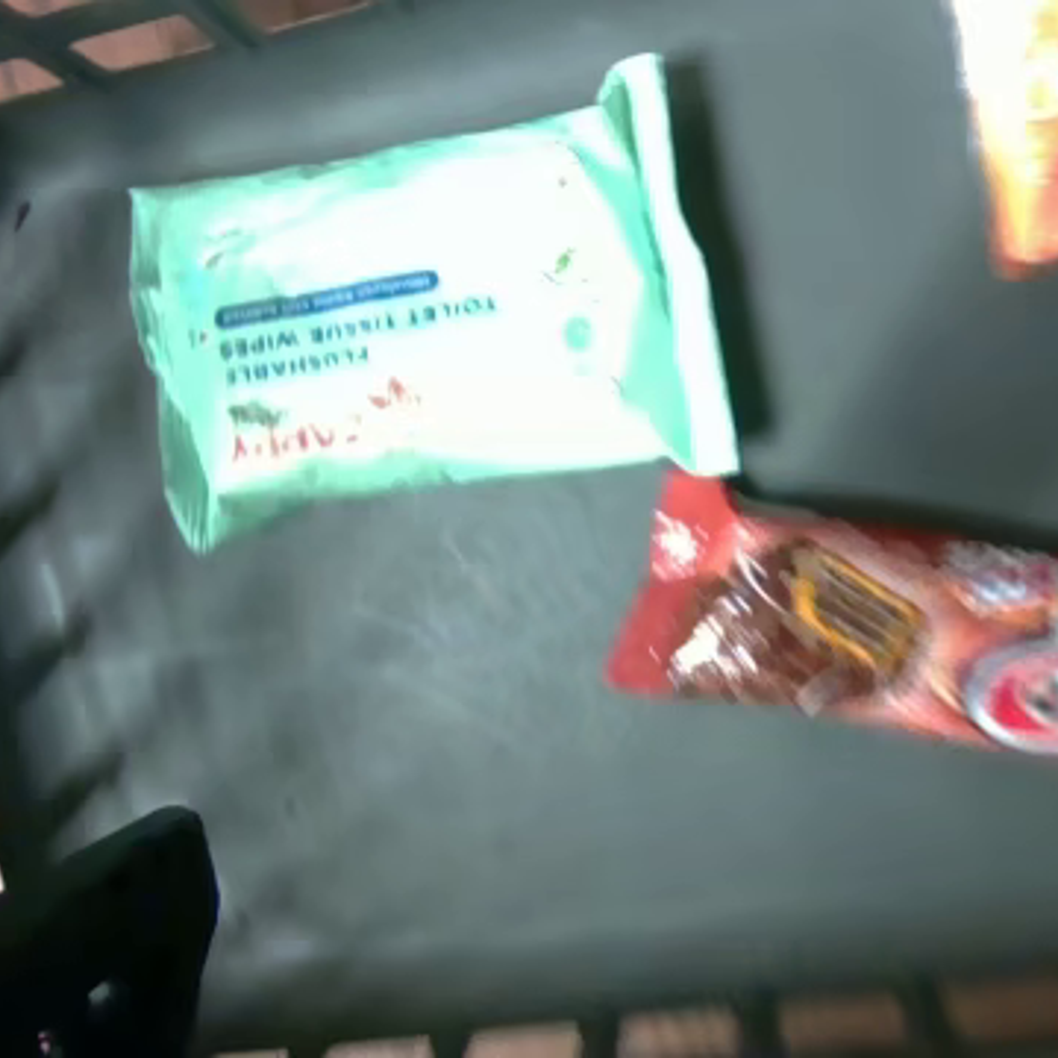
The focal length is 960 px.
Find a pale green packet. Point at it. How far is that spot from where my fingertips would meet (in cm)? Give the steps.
Where the fingertips would meet: at (647, 867), depth ≈ 9.5 cm
Pale green packet: at (424, 312), depth ≈ 20.0 cm
Forward = object depth − fingertip depth = 20.0 − 9.5 = 10.5 cm
Right of the fingertips ≈ -4.8 cm
Down from the fingertips ≈ -7.9 cm
Total distance = √(forward² + right² + down²) = √(10.5² + (-4.8)² + (-7.9)²) = 14.0 cm
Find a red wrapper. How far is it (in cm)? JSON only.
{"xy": [947, 636], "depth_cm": 20.3}
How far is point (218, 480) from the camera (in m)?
0.209
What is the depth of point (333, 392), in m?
0.202
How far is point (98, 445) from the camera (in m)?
0.238
